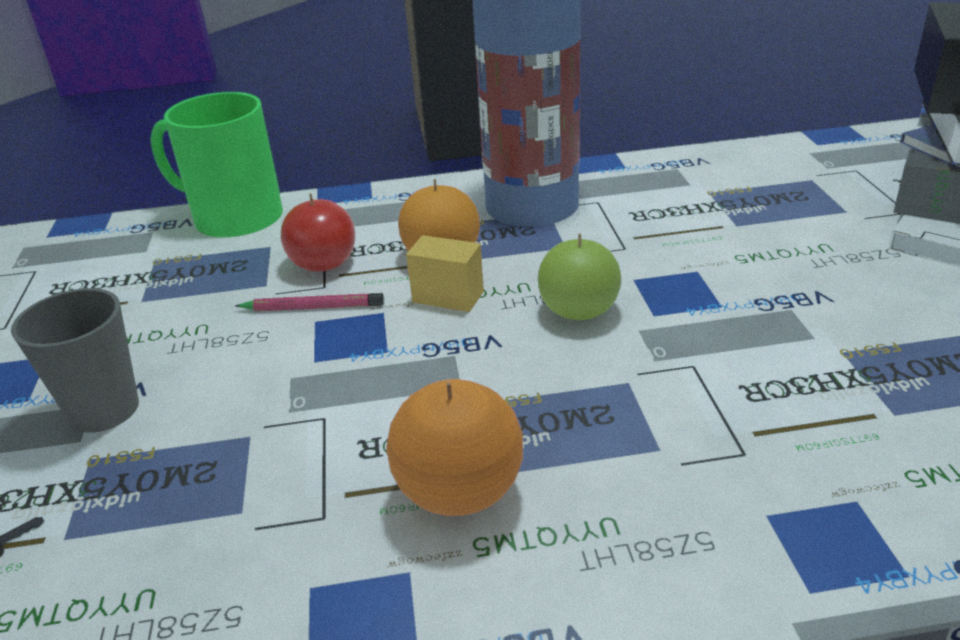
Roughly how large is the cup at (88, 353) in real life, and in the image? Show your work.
Physical span ~ 9.5 cm
Endpoints: (51, 295), (130, 416)
Span in the image = sqrt((130 - 51)**2 + (416 - 295)**2) = 145 px
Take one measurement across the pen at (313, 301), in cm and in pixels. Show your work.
Physical span ~ 12.0 cm
Endpoints: (234, 305), (383, 299)
Span in the image = sqrt((383 - 234)**2 + (305 - 299)**2) = 149 px
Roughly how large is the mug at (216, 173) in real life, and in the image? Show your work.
Physical span ~ 13.4 cm
Endpoints: (200, 96), (229, 236)
Span in the image = sqrt((229 - 200)**2 + (236 - 96)**2) = 143 px
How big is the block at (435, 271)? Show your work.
Physical span ~ 5.8 cm
Endpoints: (408, 268), (482, 278)
Span in the image = sqrt((482 - 408)**2 + (278 - 268)**2) = 75 px
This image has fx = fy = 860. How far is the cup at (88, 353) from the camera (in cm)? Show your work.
Depth = focal length * physical span / span in the image = 860 * 9.5 / 145 = 56.3 cm
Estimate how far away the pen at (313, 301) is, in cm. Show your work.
Depth = focal length * physical span / span in the image = 860 * 12.0 / 149 = 69.3 cm
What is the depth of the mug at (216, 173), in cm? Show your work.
Depth = focal length * physical span / span in the image = 860 * 13.4 / 143 = 80.6 cm
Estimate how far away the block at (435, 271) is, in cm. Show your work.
Depth = focal length * physical span / span in the image = 860 * 5.8 / 75 = 66.5 cm
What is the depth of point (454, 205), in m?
0.691
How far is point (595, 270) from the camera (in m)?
0.612
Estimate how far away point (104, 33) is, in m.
3.250
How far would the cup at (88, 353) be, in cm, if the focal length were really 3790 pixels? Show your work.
Depth = focal length * physical span / span in the image = 3790 * 9.5 / 145 = 248.3 cm
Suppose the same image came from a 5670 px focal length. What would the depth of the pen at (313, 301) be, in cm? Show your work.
Depth = focal length * physical span / span in the image = 5670 * 12.0 / 149 = 456.6 cm
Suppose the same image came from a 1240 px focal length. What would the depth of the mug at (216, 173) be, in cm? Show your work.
Depth = focal length * physical span / span in the image = 1240 * 13.4 / 143 = 116.2 cm
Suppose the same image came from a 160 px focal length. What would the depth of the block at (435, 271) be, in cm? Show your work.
Depth = focal length * physical span / span in the image = 160 * 5.8 / 75 = 12.4 cm
